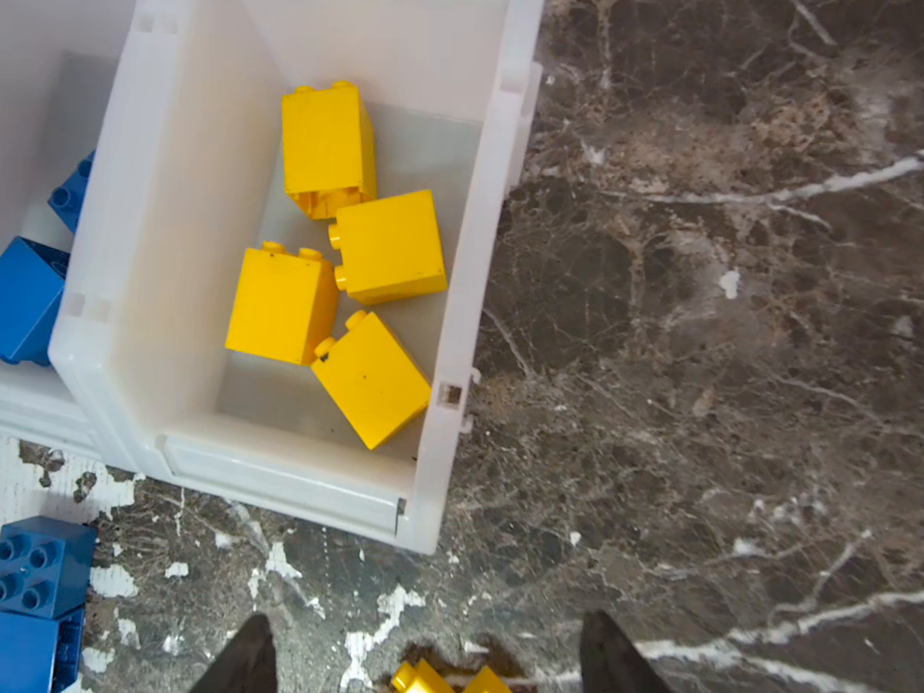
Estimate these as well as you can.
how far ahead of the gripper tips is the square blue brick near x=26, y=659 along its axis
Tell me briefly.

I'd say 8.3 centimeters.

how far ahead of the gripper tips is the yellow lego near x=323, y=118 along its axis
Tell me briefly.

I'd say 16.1 centimeters.

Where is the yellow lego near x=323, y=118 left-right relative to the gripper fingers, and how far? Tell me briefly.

About 3.7 centimeters left, I think.

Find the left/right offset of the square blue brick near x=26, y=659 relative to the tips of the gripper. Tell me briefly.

17.0 centimeters left, roughly.

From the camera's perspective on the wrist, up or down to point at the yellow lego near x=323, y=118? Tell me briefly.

Up, in the camera frame.

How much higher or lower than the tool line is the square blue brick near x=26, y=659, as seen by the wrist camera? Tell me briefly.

The square blue brick near x=26, y=659 is 12.5 centimeters down.

